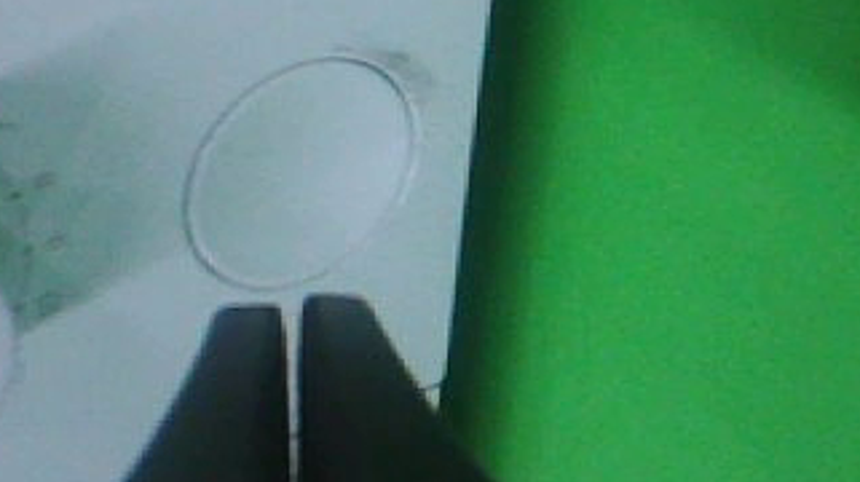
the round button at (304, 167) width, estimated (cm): 3.6
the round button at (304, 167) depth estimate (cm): 18.0
